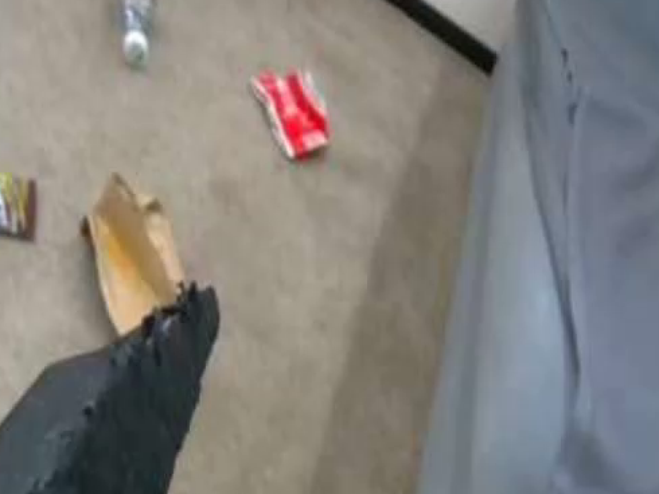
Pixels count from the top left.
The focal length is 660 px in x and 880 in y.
Query: For this image, is the spot at column 362, row 436 less than 2000 mm away from the camera? True or false?
Result: true
Query: What distance separates the spot at column 303, row 236 from the camera?
Result: approximately 923 mm
Query: Under 1000 mm from the camera, the spot at column 54, row 191? True or false?
Result: true
Query: What distance is the spot at column 534, row 27 from the camera at?
Result: approximately 999 mm
Query: Which of the spot at column 644, row 463 and the spot at column 225, row 80 is at the greater distance from the camera?
Result: the spot at column 225, row 80
Query: Camera distance of the spot at column 250, row 300?
Result: approximately 793 mm
